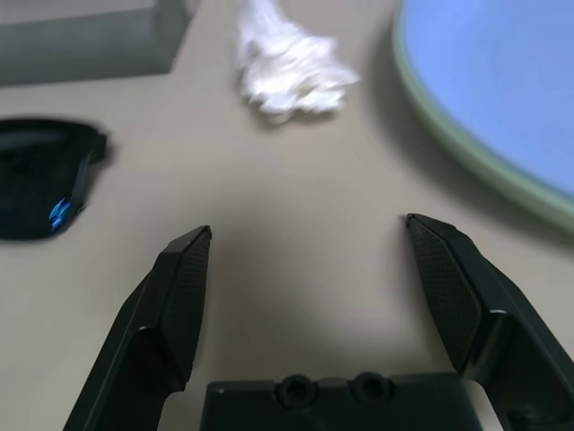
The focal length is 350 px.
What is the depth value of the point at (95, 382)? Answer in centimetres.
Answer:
It's 6.7 centimetres away.
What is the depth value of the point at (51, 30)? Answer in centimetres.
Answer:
It's 18.4 centimetres away.
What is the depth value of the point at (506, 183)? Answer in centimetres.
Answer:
It's 11.1 centimetres away.
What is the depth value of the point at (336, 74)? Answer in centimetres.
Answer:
It's 15.3 centimetres away.
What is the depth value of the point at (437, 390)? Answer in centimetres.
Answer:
It's 6.2 centimetres away.
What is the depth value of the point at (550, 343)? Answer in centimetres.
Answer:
It's 6.9 centimetres away.
